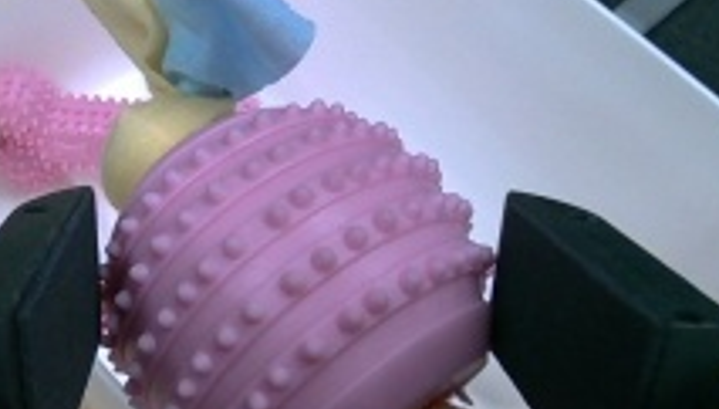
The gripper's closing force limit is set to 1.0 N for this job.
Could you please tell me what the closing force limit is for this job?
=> The closing force limit is 1.0 N.
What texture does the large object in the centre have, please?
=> Ridges with rows of raised bumps
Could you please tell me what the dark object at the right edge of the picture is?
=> It is one of the gripper's jaws.
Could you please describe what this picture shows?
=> A dark two-jawed gripper is positioned around a pinkish-purple bumpy object, with a pale yellow and blue item and a pink spiky object behind it, all against a smooth white surface.
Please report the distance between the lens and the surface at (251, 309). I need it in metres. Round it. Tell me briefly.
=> About 0.09 m.
